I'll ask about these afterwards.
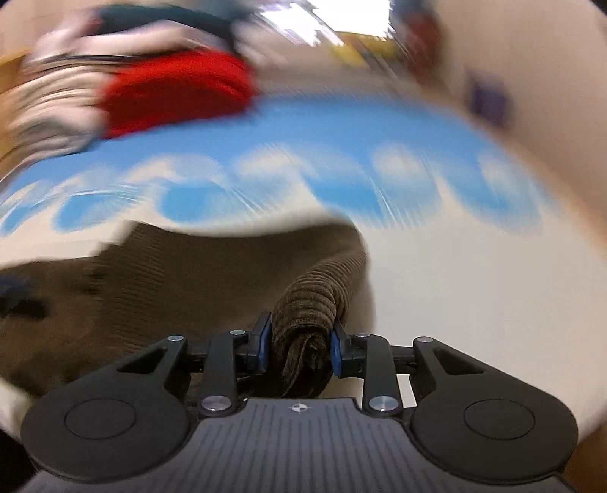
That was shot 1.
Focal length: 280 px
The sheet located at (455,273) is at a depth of 338 mm.
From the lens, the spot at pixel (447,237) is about 393 mm away.
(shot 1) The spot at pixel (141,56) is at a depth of 721 mm.
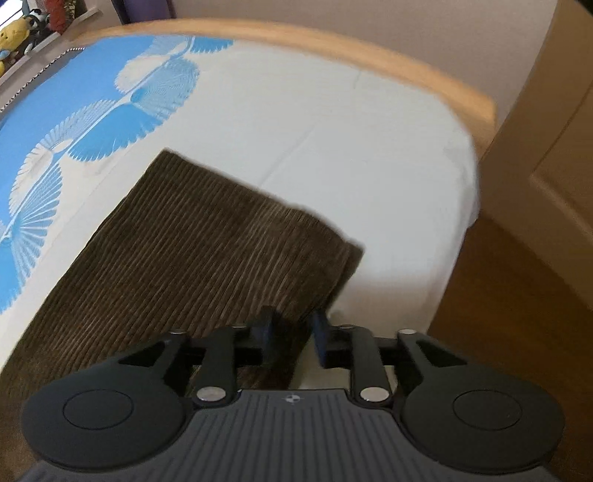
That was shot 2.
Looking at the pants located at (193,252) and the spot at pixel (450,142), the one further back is the spot at pixel (450,142).
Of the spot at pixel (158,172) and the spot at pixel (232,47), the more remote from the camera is the spot at pixel (232,47).
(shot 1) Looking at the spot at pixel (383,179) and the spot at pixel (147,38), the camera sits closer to the spot at pixel (383,179).
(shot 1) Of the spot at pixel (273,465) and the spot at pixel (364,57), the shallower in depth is the spot at pixel (273,465).
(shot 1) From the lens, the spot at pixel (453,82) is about 1139 mm away.
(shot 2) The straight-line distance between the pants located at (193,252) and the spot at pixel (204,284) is 32 mm.
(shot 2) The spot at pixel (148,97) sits 346 mm from the camera.
